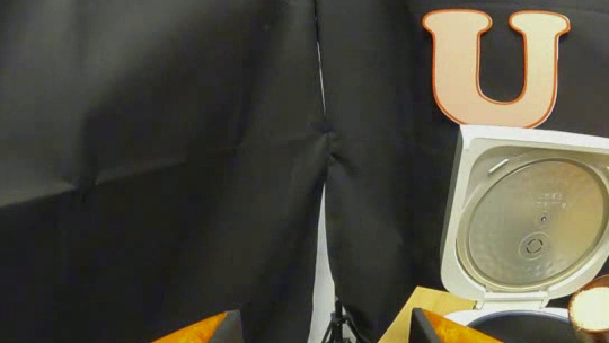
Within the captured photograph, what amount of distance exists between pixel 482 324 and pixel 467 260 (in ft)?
0.329

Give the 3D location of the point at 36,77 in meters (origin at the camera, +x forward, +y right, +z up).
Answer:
(0.371, -0.361, 0.142)

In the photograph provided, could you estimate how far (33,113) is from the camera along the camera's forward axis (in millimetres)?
376

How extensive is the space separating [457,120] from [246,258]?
60.5 centimetres

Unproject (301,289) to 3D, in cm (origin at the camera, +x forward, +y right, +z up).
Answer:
(106.8, -1.2, -41.5)

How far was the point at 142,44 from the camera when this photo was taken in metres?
0.499

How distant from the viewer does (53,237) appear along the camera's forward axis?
42.0 cm

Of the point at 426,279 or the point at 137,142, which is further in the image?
the point at 426,279

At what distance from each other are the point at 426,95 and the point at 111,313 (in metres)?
0.863

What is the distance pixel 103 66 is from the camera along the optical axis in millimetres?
452

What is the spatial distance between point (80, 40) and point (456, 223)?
571 millimetres

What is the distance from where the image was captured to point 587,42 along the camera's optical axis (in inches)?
21.04

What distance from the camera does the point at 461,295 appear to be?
420 mm

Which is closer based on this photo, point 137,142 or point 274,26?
point 137,142

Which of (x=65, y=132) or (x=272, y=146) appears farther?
(x=272, y=146)

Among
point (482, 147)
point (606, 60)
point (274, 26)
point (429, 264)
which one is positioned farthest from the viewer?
point (429, 264)

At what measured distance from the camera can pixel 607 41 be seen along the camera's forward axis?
1.649 feet

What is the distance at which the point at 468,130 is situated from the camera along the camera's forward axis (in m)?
0.357

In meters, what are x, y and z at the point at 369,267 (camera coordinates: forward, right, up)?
(1.020, 0.189, -0.324)

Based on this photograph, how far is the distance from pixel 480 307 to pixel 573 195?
0.693 feet

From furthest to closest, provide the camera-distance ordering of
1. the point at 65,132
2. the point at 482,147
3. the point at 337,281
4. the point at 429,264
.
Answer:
the point at 337,281 → the point at 429,264 → the point at 65,132 → the point at 482,147

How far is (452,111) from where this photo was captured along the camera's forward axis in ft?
2.579

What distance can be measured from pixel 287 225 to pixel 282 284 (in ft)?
0.694
